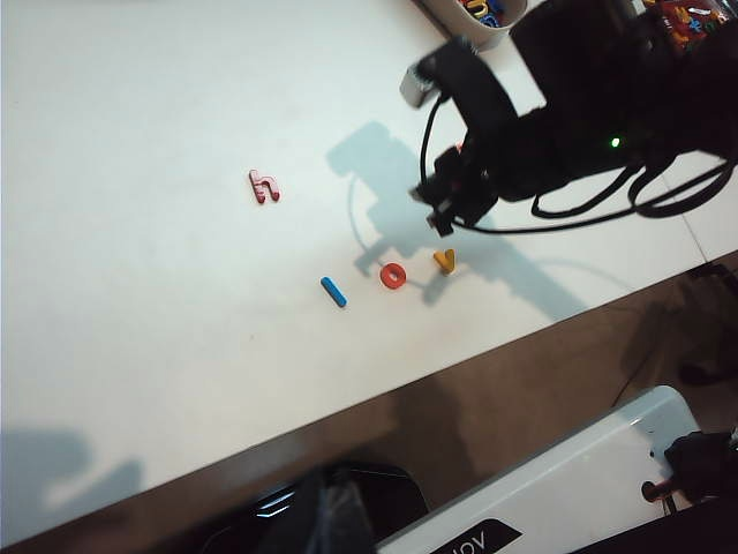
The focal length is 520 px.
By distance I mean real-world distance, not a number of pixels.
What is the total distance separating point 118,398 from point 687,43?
0.872 m

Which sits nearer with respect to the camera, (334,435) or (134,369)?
(134,369)

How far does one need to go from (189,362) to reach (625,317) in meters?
1.420

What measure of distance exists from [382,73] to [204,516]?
0.879 m

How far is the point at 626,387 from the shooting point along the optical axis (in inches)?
57.36

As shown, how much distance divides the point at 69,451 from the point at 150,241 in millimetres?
166

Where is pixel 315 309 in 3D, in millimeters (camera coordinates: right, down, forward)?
(-56, 28, 461)

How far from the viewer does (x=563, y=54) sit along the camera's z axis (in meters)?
0.289

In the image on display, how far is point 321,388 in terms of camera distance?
0.442 meters

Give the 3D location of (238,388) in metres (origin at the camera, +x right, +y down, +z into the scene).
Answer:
(-0.112, 0.088, 0.419)

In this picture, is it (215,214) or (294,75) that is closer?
(215,214)

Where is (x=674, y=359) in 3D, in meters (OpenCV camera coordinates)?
(0.867, 0.238, 1.547)

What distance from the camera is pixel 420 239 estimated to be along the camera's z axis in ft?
1.716

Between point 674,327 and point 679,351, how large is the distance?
2.90 inches

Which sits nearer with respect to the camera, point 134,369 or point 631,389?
point 134,369

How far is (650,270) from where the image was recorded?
0.622m

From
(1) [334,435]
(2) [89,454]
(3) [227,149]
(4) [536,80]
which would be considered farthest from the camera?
(1) [334,435]

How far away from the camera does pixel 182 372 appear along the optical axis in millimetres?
408

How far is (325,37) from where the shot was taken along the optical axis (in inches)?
22.08

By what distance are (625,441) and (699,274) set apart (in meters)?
1.410

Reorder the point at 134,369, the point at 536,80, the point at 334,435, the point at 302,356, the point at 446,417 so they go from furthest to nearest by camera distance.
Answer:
1. the point at 446,417
2. the point at 334,435
3. the point at 302,356
4. the point at 134,369
5. the point at 536,80

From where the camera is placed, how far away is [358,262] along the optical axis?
49.1cm

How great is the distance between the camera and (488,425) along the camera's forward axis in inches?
50.21
